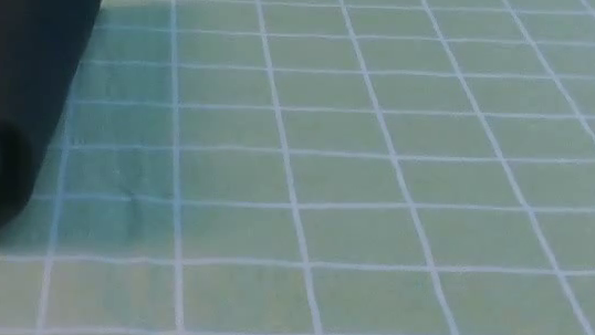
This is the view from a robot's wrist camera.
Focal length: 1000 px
How much farther than the point at <7, 60> is the point at <176, 34> from the camera?
Answer:
Around 13.3cm.
the depth at the point at <273, 305>?
Answer:
Around 35.4cm.
Of the point at <363, 114> and the point at <10, 56>, which sits deeper in the scene?
Answer:
The point at <363, 114>.
So how far is the point at <363, 114> from the point at <542, 305>?
Answer:
Around 14.1cm.
Depth estimate for the point at <56, 86>, please.
Answer:
Around 41.9cm.
distance from camera to the point at <542, 305>?
Answer:
Around 37.2cm.
